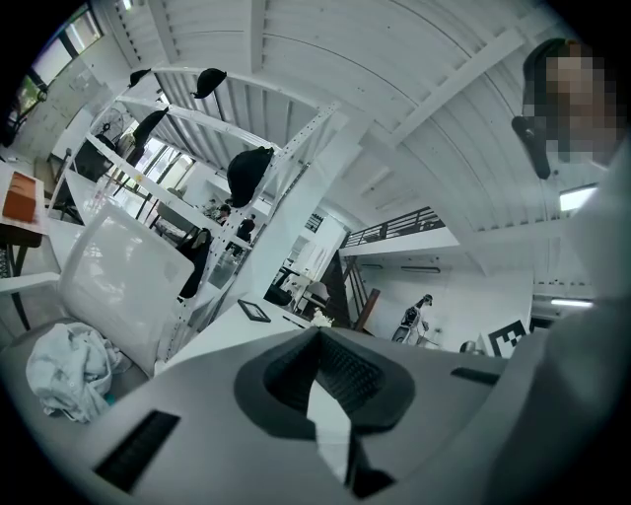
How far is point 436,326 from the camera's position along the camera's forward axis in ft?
8.149

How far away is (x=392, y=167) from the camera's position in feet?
4.823

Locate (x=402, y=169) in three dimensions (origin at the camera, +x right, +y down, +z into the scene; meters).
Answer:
(1.009, -0.978, 1.433)

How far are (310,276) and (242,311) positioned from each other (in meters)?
2.775

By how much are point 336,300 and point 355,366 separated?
4.283 m

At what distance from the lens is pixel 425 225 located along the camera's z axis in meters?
3.085

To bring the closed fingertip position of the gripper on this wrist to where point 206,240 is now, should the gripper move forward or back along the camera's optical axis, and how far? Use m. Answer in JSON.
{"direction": "forward", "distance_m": 0.343}

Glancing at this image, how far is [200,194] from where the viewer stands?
15.244 feet

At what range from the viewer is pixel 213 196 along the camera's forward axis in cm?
482.2

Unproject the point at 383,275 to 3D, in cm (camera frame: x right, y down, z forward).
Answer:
(230.7, 75.4, 476.8)

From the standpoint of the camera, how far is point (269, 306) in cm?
84.5

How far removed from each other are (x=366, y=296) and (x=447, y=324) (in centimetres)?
203.8

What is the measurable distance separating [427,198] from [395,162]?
626 mm

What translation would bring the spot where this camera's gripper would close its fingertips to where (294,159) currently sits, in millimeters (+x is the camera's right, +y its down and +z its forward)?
(-127, -589, 643)

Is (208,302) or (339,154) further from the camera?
(339,154)

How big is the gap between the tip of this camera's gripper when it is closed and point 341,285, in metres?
4.695

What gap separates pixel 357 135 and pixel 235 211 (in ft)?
4.604

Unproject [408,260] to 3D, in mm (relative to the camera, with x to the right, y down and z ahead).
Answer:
(2662, 207, 3824)

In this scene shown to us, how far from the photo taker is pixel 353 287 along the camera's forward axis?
448.6 cm

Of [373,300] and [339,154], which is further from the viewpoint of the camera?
[373,300]

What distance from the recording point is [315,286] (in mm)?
2878

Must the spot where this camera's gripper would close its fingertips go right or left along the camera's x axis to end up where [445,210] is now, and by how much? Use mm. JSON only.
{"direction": "right", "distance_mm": 1773}

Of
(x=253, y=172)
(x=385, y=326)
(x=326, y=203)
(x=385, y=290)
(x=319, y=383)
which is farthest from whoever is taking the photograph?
(x=326, y=203)

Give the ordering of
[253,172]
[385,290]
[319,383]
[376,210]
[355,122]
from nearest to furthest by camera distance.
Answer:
1. [319,383]
2. [253,172]
3. [355,122]
4. [385,290]
5. [376,210]

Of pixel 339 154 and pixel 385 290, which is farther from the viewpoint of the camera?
pixel 385 290

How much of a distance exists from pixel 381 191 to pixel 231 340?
4951 mm

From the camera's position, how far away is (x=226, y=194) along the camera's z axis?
497.6 cm
